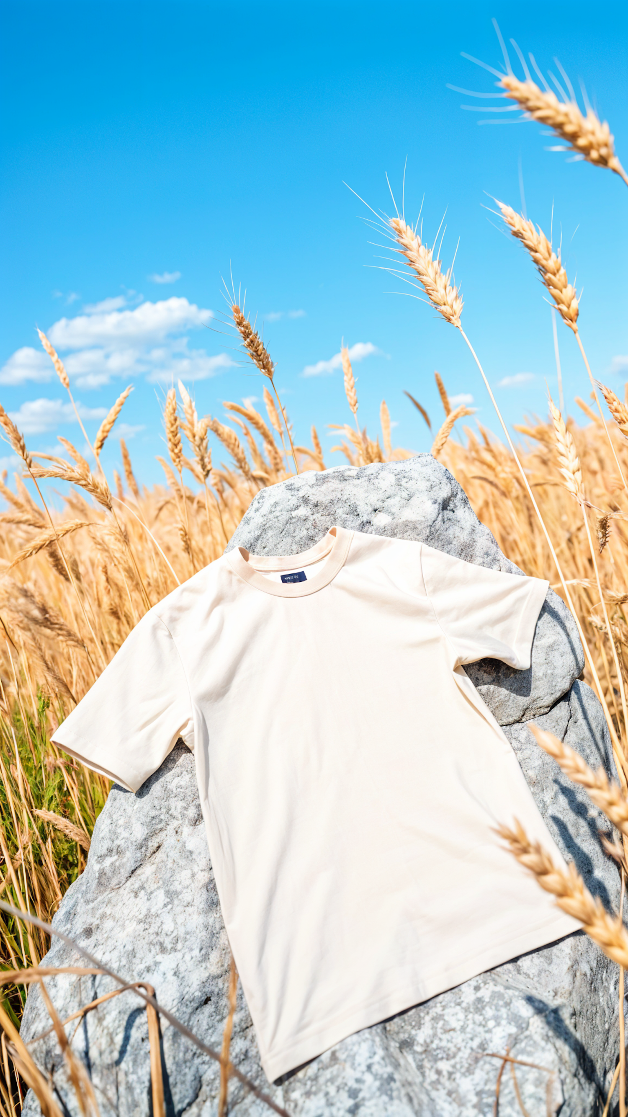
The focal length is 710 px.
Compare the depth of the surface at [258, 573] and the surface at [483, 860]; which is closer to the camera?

the surface at [483, 860]

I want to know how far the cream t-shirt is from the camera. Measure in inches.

around 35.5 in

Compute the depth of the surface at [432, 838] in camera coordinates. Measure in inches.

around 34.6 in

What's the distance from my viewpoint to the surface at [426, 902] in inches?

around 33.2 in

